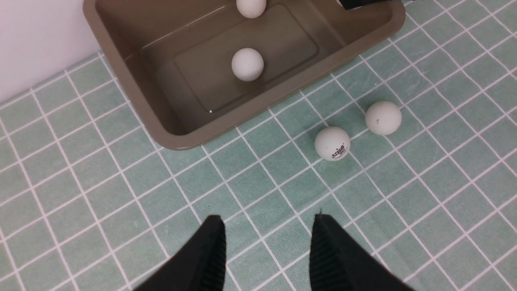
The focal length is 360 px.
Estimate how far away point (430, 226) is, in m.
0.41
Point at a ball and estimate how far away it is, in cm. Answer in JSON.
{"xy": [333, 138], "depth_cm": 40.7}
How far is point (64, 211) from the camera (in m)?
0.42
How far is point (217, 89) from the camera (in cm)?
47.2
